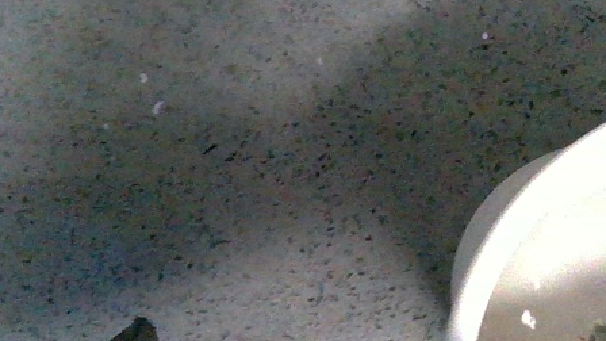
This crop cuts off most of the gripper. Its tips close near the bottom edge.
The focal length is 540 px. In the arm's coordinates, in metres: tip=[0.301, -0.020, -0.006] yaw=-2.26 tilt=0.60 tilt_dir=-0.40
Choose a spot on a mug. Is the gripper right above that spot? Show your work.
Mug: pixel (563, 340)
Spot straight below the gripper: (386, 305)
Error right in the picture ≈ 0.054 m
Error up in the picture ≈ -0.009 m
Picture right, in the arm's axes = (cos(yaw), sin(yaw)) = (cos(-2.26), sin(-2.26)) = (-0.636, -0.772)
Picture up, in the arm's axes = (-sin(yaw), cos(yaw)) = (0.772, -0.636)
Move = error right × picture right + error up × picture up = 0.054 × (-0.636, -0.772) + (-0.009) × (0.772, -0.636) = (-0.041, -0.036) m
Target = tip + move = (0.301, -0.020) + (-0.041, -0.036) = (0.260, -0.056) m
Length of the move = √((-0.041)² + (-0.036)²) = 0.055 m
Lined up (within 0.02 m)? 0.055 ≥ 0.02, so no
